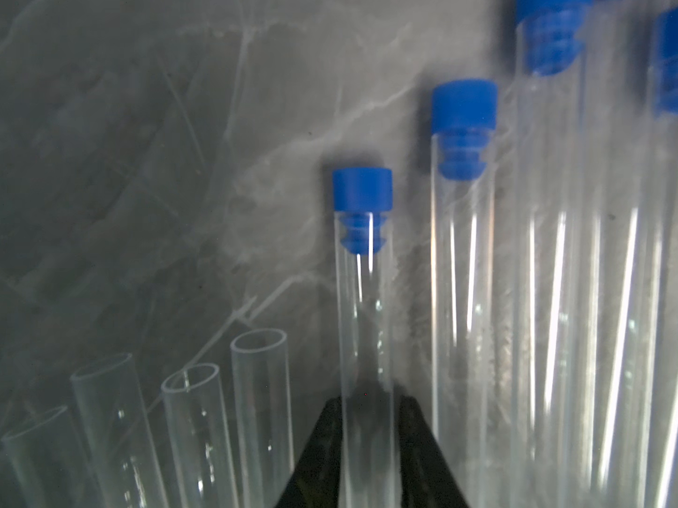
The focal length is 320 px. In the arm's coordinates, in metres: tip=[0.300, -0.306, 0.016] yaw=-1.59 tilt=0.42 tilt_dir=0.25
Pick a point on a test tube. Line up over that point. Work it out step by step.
Test tube: at (363, 186)
Where the gripper would land: (380, 412)
Gap right in the picture ≈ -0.002 m
Gap up in the picture ≈ 0.063 m
Picture right, in the arm's axes = (cos(yaw), sin(yaw)) = (cos(-1.59), sin(-1.59)) = (-0.019, -1.000)
Picture up, in the arm's axes = (-sin(yaw), cos(yaw)) = (1.000, -0.019)
Move = gap right · picture right + gap up · picture up = -0.002 · (-0.019, -1.000) + 0.063 · (1.000, -0.019) = (0.063, 0.001) m
Goal = tip + move = (0.300, -0.306) + (0.063, 0.001) = (0.363, -0.305) m
Distance to move = √(0.063² + 0.001²) = 0.063 m
Lined up already (within 0.02 m)? 0.063 ≥ 0.02, so no
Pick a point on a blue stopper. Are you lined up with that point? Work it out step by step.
Blue stopper: at (463, 100)
Where the gripper would land: (380, 412)
Gap right in the picture ≈ 0.022 m
Gap up in the picture ≈ 0.081 m
Picture right, in the arm's axes = (cos(yaw), sin(yaw)) = (cos(-1.59), sin(-1.59)) = (-0.019, -1.000)
Picture up, in the arm's axes = (-sin(yaw), cos(yaw)) = (1.000, -0.019)
Move = gap right · picture right + gap up · picture up = 0.022 · (-0.019, -1.000) + 0.081 · (1.000, -0.019) = (0.081, -0.024) m
Goal = tip + move = (0.300, -0.306) + (0.081, -0.024) = (0.381, -0.330) m
Distance to move = √(0.081² + (-0.024)²) = 0.084 m
Lined up (within 0.02 m)? 0.084 ≥ 0.02, so no
